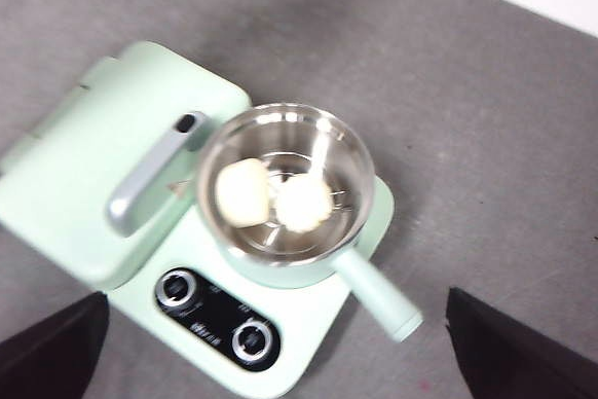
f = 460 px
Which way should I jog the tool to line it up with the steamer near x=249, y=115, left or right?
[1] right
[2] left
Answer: [2] left
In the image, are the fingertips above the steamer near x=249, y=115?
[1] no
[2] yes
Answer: [1] no
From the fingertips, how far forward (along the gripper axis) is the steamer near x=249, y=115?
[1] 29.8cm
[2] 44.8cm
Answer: [1] 29.8cm
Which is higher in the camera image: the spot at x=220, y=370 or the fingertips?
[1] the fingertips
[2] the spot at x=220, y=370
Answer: [1] the fingertips
